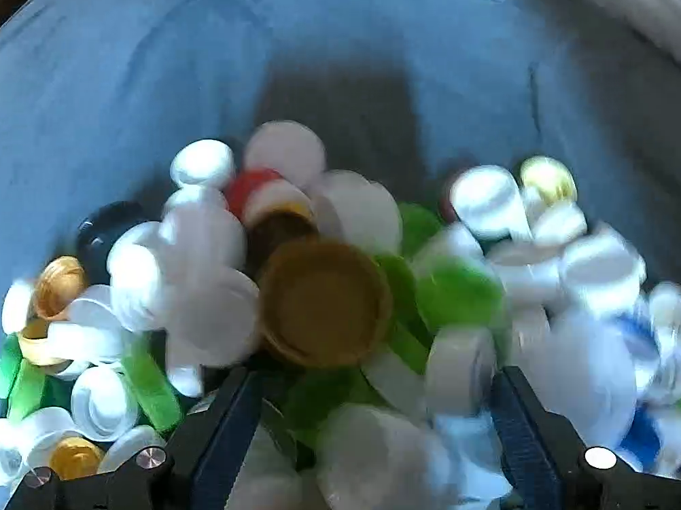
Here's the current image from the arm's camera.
Answer up or down. In the frame, which way is the wide brown-yellow cap at pixel (327, 310) from the blue-grey bed cover at pixel (113, 82)? Answer in JSON. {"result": "down"}
What horizontal direction, left or right, takes the wide brown-yellow cap at pixel (327, 310) to the blue-grey bed cover at pixel (113, 82) in this picture? Answer in JSON. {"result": "left"}
With an aperture of 8 cm, is the gripper too narrow for the wide brown-yellow cap at pixel (327, 310)? Answer in JSON. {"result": false}
Relative to the camera, is the wide brown-yellow cap at pixel (327, 310) closer or farther than the blue-grey bed cover at pixel (113, 82)? Answer in JSON. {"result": "closer"}
